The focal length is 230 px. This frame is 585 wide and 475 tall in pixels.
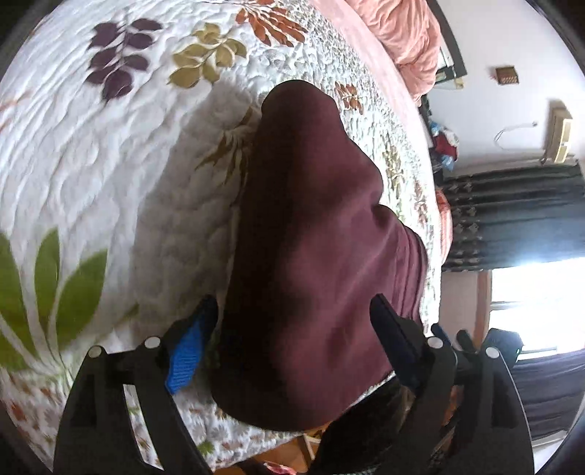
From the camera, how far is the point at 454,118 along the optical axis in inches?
64.58

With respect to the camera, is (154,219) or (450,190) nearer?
(154,219)

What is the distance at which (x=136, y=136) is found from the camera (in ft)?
0.273

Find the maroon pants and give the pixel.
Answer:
[314, 255]

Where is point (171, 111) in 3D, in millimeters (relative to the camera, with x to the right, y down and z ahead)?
(-68, -72, 97)

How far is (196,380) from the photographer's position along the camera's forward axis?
99 millimetres

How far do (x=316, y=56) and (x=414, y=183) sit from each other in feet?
1.321

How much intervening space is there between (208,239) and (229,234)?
14 mm

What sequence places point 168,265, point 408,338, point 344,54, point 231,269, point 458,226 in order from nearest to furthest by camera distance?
1. point 408,338
2. point 168,265
3. point 231,269
4. point 344,54
5. point 458,226

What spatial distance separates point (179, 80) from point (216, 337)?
15.5 centimetres

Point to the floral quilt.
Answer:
(91,164)

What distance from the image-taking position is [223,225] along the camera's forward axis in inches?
4.78

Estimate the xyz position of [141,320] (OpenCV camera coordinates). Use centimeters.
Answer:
(-7.1, 3.7, 8.2)

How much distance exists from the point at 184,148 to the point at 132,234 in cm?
5.3

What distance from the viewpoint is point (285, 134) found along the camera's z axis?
11.9cm

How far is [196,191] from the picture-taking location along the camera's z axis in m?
0.110

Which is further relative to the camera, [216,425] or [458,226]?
[458,226]

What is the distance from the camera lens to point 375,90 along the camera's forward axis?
1.278ft

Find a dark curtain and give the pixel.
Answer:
(512, 215)

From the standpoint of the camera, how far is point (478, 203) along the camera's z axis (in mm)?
2063

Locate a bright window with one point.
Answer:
(533,292)
